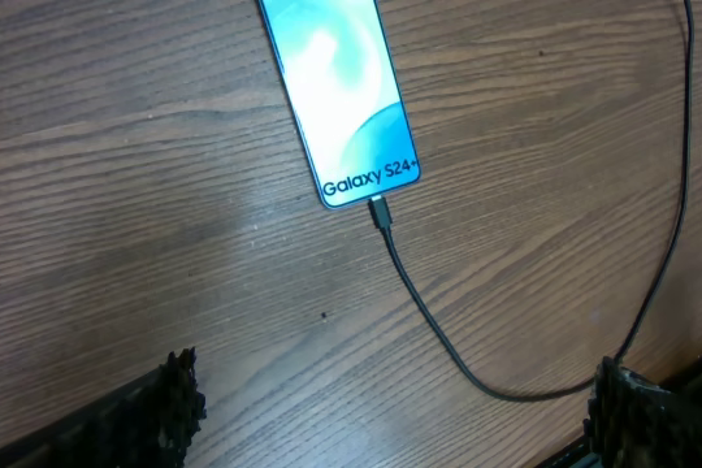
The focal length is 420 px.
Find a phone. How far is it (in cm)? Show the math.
Pixel: (325, 31)
Opposite edges: (291, 106), (394, 74)
Span in the image = √((394 - 291)² + (106 - 74)²) = 108 px
True span ≈ 7.4 cm
Distance from the camera = focal length · true span / span in the image = 420 · 7.4 / 108 = 28.8 cm
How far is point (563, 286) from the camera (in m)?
0.376
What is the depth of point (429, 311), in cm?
32.7
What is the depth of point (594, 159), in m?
0.376
